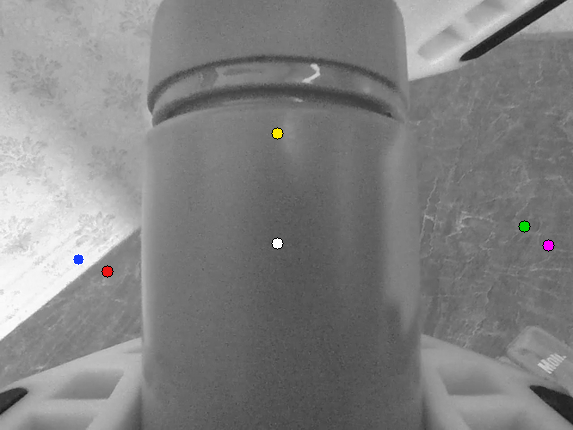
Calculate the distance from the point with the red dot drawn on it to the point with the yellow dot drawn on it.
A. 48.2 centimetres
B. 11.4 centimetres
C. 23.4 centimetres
A.
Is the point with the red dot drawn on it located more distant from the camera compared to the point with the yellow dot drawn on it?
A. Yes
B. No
A.
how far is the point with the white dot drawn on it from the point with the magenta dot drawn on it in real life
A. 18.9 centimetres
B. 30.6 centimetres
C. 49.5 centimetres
B.
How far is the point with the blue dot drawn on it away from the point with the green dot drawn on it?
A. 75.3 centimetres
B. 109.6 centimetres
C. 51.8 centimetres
C.
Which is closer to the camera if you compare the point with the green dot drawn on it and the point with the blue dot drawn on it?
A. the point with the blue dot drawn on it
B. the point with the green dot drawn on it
B.
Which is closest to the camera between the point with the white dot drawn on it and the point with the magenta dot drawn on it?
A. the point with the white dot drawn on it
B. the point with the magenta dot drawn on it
A.
